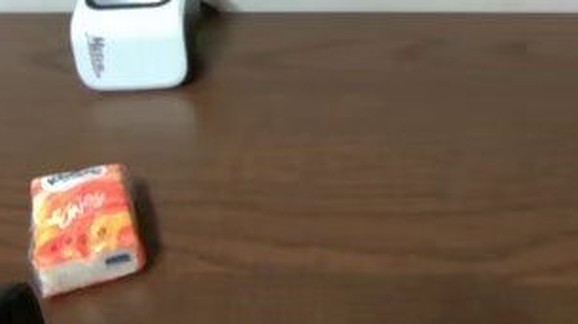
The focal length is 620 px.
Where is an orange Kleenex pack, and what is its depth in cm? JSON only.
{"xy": [86, 251], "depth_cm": 30.8}
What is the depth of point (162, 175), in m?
0.400
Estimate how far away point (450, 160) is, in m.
0.402
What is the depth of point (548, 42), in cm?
54.2
